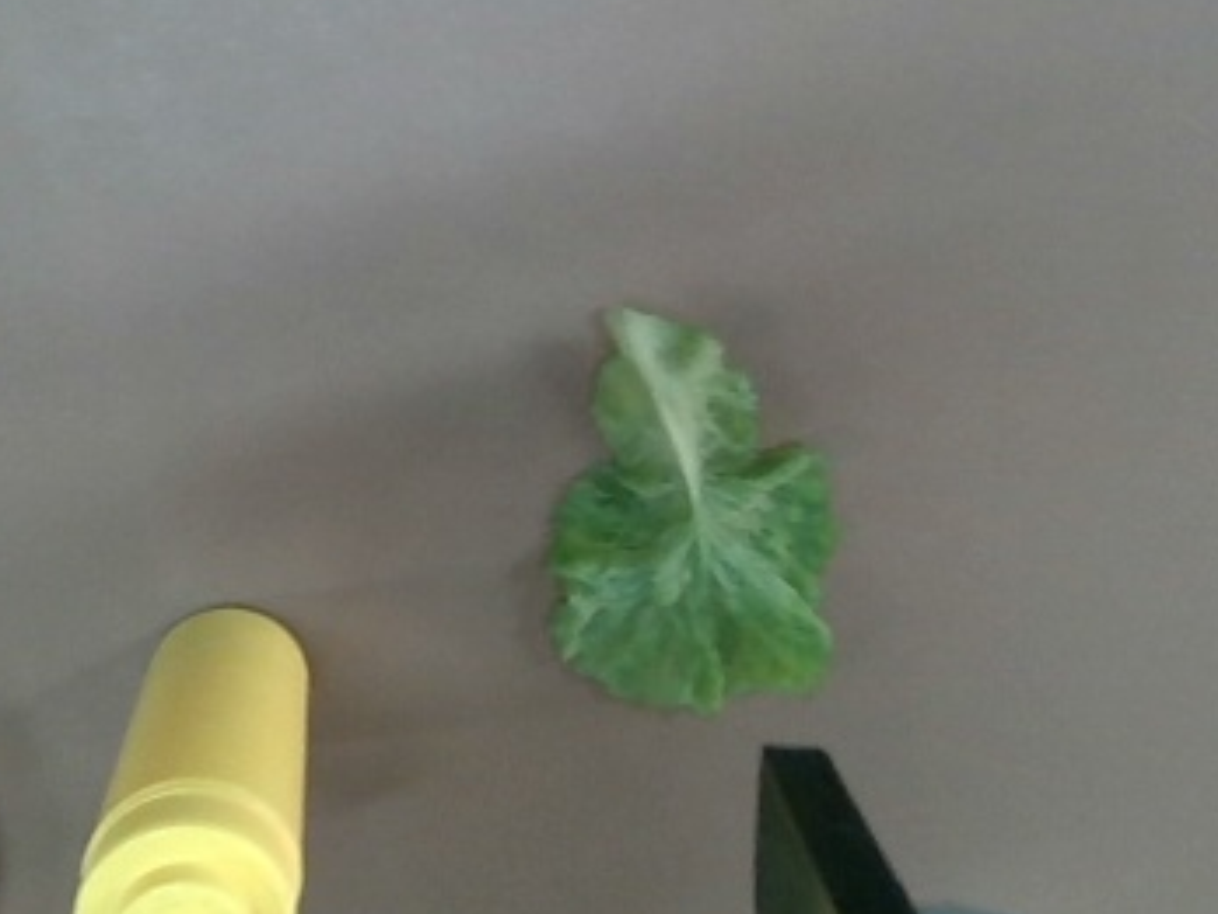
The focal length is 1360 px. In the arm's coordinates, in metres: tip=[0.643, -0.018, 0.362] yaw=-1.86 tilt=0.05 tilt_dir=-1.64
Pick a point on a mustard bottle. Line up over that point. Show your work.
Mustard bottle: pixel (187, 908)
Spot straight below the gripper: (381, 342)
Gap right in the picture ≈ -0.056 m
Gap up in the picture ≈ -0.131 m
Picture right, in the arm's axes = (cos(yaw), sin(yaw)) = (cos(-1.86), sin(-1.86)) = (-0.285, -0.958)
Picture up, in the arm's axes = (-sin(yaw), cos(yaw)) = (0.958, -0.285)
Move = gap right × picture right + gap up × picture up = -0.056 × (-0.285, -0.958) + (-0.131) × (0.958, -0.285) = (-0.110, 0.091) m
Target = tip + move = (0.643, -0.018) + (-0.110, 0.091) = (0.533, 0.073) m
Distance to move = √((-0.110)² + 0.091²) = 0.143 m
Lined up to begin with (within 0.02 m)? 0.143 ≥ 0.02, so no
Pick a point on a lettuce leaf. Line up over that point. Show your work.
Lettuce leaf: pixel (691, 544)
Spot straight below the gripper: (381, 342)
Gap right in the picture ≈ 0.118 m
Gap up in the picture ≈ -0.080 m
Picture right, in the arm's axes = (cos(yaw), sin(yaw)) = (cos(-1.86), sin(-1.86)) = (-0.285, -0.958)
Picture up, in the arm's axes = (-sin(yaw), cos(yaw)) = (0.958, -0.285)
Move = gap right × picture right + gap up × picture up = 0.118 × (-0.285, -0.958) + (-0.080) × (0.958, -0.285) = (-0.110, -0.090) m
Target = tip + move = (0.643, -0.018) + (-0.110, -0.090) = (0.533, -0.108) m
Distance to move = √((-0.110)² + (-0.090)²) = 0.142 m
Lined up to begin with (within 0.02 m)? 0.142 ≥ 0.02, so no
